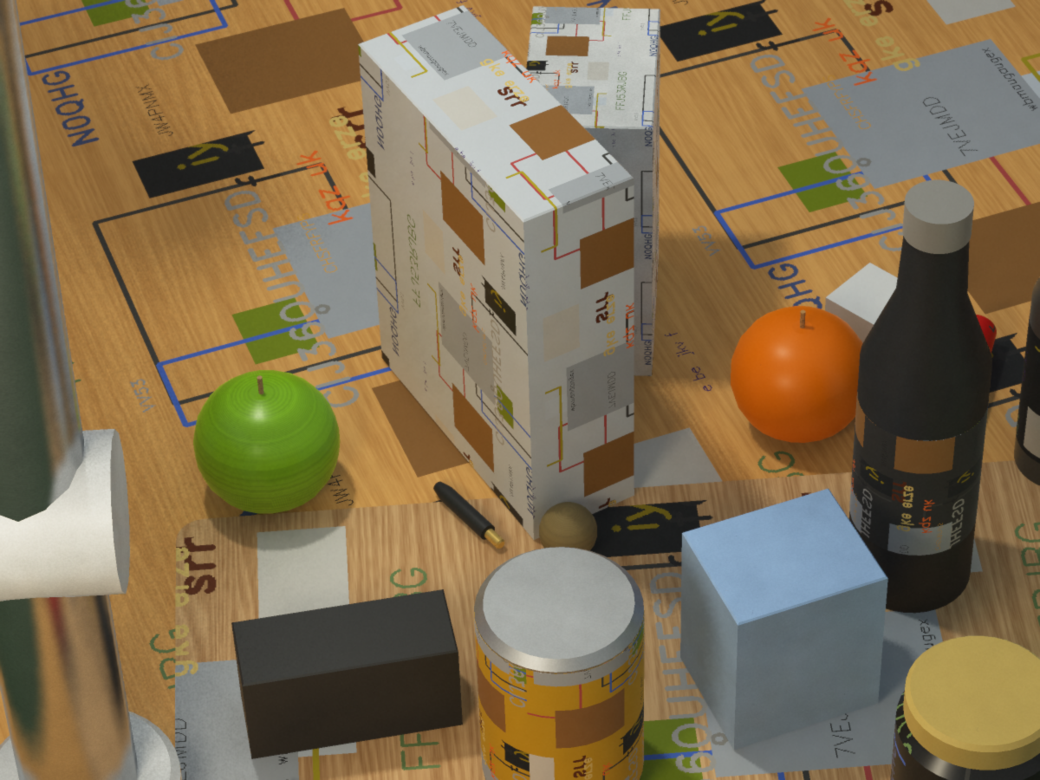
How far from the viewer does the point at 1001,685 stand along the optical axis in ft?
4.225

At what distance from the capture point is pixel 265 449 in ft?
4.985

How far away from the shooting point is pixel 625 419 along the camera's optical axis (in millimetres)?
1527

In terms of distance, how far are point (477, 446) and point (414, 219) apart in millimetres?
122

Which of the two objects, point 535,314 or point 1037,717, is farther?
point 535,314

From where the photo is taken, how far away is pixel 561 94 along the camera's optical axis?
5.048 ft

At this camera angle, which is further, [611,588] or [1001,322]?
[1001,322]

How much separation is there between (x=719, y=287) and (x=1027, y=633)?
0.286 meters

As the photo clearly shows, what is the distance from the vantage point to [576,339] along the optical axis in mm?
1473

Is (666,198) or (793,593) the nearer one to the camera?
(793,593)

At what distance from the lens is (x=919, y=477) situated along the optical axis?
144.3cm

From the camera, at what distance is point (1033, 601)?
59.41 inches

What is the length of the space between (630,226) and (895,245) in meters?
0.298

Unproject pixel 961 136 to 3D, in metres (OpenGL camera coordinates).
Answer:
(0.248, 0.142, -1.768)

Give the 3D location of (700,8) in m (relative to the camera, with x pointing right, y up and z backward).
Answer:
(0.107, 0.226, -1.861)

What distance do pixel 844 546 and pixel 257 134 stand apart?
51.7 cm

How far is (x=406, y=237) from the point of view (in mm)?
1544
